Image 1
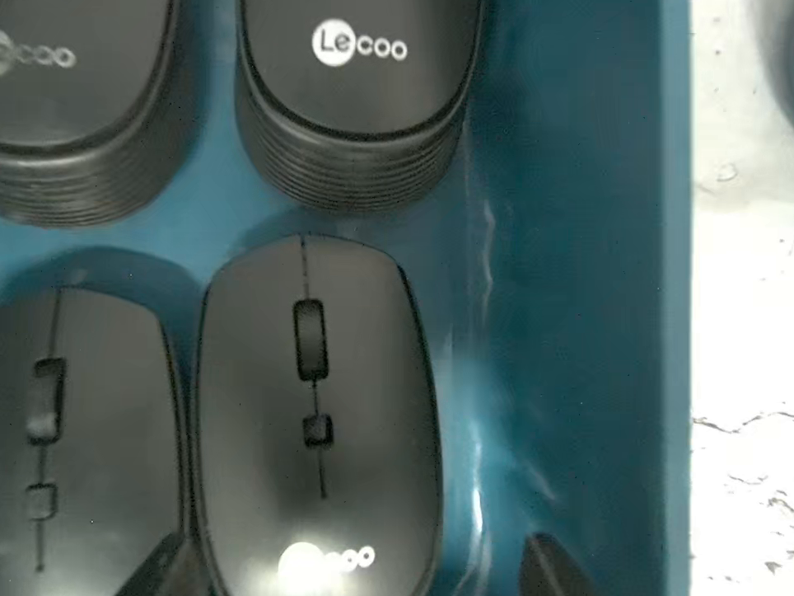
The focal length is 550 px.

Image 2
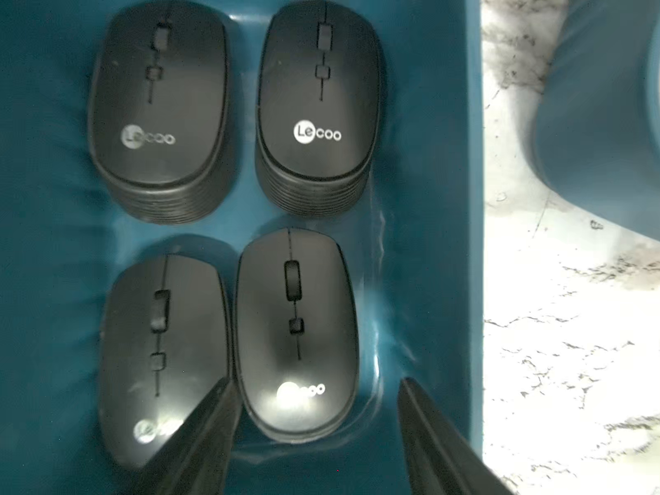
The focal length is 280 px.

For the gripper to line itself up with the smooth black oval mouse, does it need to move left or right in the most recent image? left
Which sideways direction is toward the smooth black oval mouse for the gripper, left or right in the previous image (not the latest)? left
